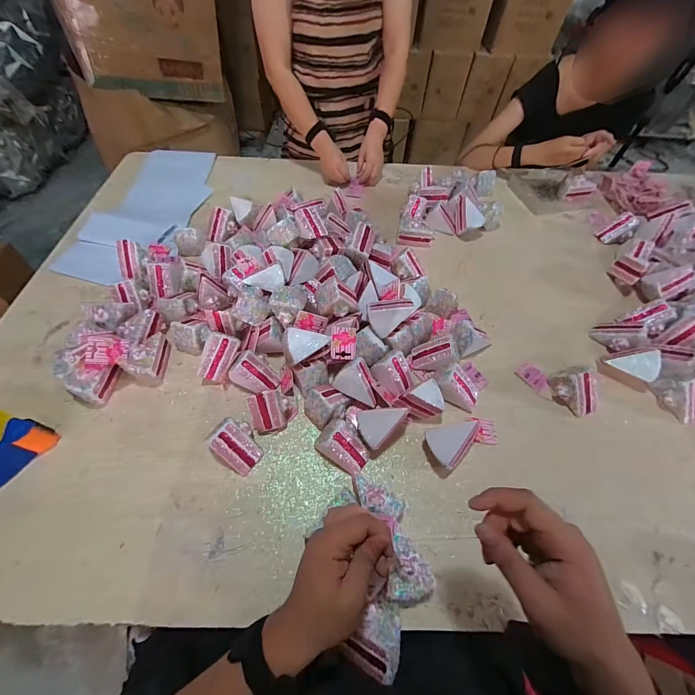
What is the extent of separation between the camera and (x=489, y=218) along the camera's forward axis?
0.874 m

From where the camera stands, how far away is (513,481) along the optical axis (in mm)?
552

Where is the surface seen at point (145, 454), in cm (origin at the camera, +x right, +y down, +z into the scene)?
(-34.3, 18.0, 53.3)

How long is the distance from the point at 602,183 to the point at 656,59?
301mm

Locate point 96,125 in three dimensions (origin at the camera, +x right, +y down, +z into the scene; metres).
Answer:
(-1.328, -1.176, 1.637)

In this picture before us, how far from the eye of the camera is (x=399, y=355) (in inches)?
23.59

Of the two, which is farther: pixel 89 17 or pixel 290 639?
pixel 89 17

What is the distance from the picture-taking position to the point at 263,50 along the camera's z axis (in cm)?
82.2

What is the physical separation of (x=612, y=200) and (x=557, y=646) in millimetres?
1225

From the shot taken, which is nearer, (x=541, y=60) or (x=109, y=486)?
(x=109, y=486)

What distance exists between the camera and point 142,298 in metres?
0.668

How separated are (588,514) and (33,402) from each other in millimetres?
973

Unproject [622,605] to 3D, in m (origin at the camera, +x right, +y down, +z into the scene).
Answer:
(0.396, 0.371, 0.464)

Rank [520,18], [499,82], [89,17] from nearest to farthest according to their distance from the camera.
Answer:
[89,17] → [520,18] → [499,82]

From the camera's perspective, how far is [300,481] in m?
0.528

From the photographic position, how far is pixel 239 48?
2055 mm

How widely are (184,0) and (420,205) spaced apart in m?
1.605

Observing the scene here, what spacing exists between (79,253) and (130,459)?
1.828ft

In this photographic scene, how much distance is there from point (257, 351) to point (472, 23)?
6.802ft

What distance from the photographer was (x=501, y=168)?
1.042 meters

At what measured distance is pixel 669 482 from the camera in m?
0.562

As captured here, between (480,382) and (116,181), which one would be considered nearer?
(480,382)

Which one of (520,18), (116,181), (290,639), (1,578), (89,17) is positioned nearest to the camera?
(290,639)
